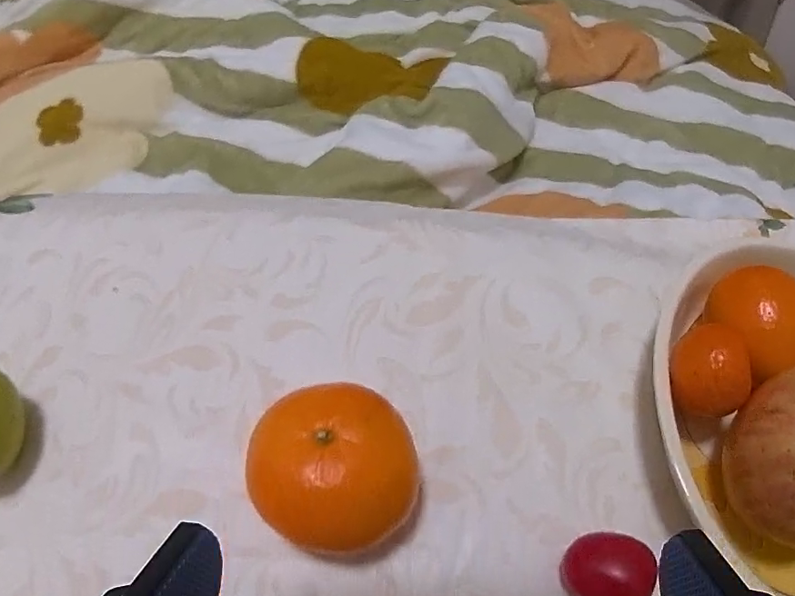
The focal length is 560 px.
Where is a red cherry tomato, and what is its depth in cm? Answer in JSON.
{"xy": [608, 574], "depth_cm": 17.9}
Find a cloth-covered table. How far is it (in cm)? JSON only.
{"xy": [266, 311], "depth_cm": 23.6}
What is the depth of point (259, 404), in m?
0.216
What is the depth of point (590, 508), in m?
0.212
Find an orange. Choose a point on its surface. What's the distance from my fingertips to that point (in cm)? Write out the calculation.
Where the fingertips would meet: pixel (442, 521), depth ~ 13.1 cm
Orange: pixel (334, 479), depth ~ 16.4 cm
Forward = object depth - fingertip depth = 16.4 - 13.1 = 3.3 cm
Right of the fingertips ~ -3.2 cm
Down from the fingertips ~ -0.4 cm
Distance = sqrt(forward**2 + right**2 + down**2) = sqrt(3.3**2 + (-3.2)**2 + (-0.4)**2) = 4.6 cm
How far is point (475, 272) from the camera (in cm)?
25.9
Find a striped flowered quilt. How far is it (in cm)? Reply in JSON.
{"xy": [357, 56], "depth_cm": 56.7}
